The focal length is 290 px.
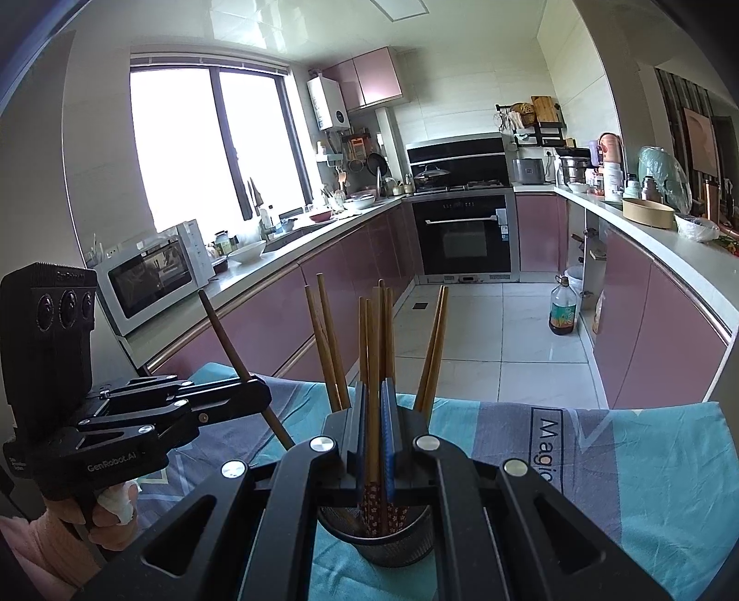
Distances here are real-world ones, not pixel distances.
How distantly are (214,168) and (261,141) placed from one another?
52.3cm

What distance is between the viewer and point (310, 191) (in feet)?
7.105

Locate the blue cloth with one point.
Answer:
(647, 463)

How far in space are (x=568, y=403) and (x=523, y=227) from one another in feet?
4.588

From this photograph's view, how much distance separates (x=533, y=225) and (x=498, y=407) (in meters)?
2.034

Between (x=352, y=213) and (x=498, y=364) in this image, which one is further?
(x=352, y=213)

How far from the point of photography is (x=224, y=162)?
4.599 feet

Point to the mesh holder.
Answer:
(384,546)

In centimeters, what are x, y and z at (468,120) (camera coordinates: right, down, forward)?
(87.4, -179.8, 199.3)

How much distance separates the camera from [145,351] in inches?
21.69

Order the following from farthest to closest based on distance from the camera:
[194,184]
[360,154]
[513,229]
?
[360,154] → [513,229] → [194,184]

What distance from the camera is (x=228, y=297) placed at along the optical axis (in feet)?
2.606

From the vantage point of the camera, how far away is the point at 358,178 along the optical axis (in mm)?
2414

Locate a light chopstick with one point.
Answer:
(372, 352)

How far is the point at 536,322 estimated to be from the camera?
1.593 m

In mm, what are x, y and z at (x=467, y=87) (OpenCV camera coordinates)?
(867, -2091, 1804)

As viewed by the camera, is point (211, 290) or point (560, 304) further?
point (560, 304)

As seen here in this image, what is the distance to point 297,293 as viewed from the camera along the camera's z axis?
110.0cm

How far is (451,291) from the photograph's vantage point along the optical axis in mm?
2246

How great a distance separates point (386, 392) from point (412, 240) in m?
2.305
